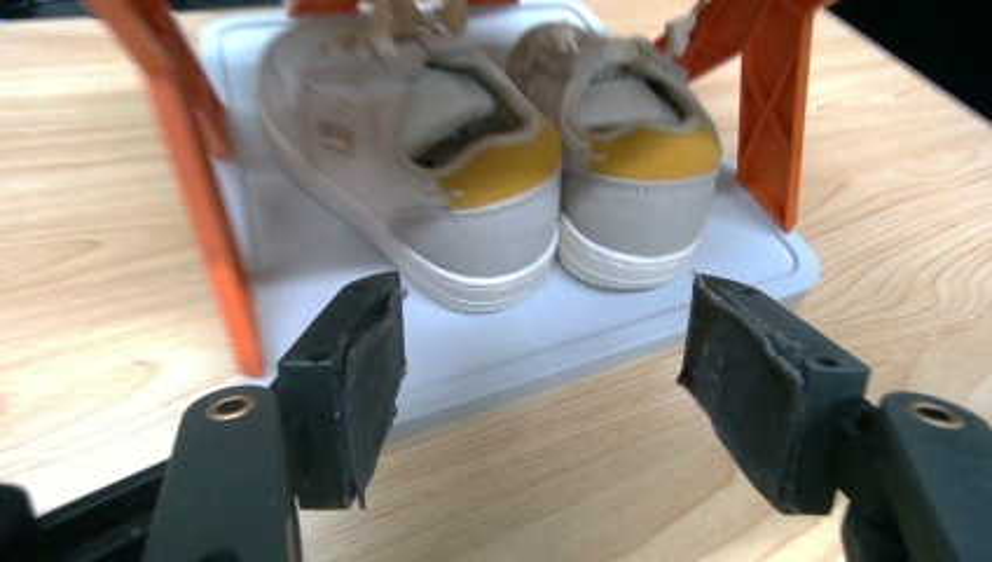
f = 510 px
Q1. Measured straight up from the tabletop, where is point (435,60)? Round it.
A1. 7 centimetres.

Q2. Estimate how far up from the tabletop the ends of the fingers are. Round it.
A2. 8 centimetres.

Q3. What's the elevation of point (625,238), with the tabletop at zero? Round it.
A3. 4 centimetres.

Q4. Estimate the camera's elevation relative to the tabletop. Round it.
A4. 17 centimetres.

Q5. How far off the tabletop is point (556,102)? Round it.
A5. 6 centimetres.

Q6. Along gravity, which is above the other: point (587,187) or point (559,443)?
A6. Point (587,187).

